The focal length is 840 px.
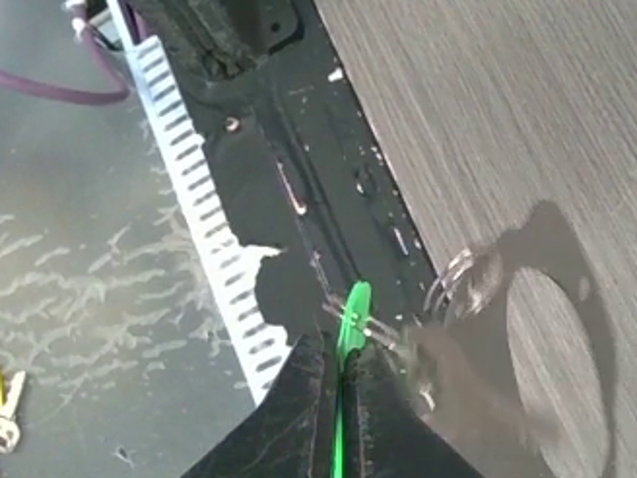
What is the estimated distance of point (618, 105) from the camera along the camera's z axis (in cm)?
43.3

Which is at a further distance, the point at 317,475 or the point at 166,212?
the point at 166,212

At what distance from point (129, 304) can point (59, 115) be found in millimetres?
142

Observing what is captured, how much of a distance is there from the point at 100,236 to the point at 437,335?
231mm

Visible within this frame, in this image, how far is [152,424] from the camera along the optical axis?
0.511 metres

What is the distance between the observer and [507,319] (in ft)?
1.442

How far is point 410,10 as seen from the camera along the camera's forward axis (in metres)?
0.486

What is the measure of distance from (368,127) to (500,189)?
8.7 cm

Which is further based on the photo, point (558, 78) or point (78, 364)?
point (78, 364)

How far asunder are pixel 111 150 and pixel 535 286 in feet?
0.935

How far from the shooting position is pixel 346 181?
48.6cm

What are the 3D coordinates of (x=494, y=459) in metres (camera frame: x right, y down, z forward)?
(0.092, 0.115, 0.431)

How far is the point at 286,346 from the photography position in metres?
0.485

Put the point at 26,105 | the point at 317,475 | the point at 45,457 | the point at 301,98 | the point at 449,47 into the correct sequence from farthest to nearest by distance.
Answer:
1. the point at 26,105
2. the point at 45,457
3. the point at 301,98
4. the point at 449,47
5. the point at 317,475

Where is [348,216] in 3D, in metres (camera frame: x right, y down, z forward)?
(0.018, -0.013, 0.483)

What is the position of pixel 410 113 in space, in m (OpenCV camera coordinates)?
(0.053, -0.071, 0.477)

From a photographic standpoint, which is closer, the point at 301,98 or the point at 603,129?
the point at 603,129

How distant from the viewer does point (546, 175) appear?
0.442 metres

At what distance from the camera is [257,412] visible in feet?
0.341

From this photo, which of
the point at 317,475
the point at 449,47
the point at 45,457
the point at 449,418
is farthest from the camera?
the point at 45,457

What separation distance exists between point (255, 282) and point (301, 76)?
0.414 ft

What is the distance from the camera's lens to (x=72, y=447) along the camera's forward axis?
20.89 inches

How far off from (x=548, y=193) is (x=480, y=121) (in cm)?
5.6
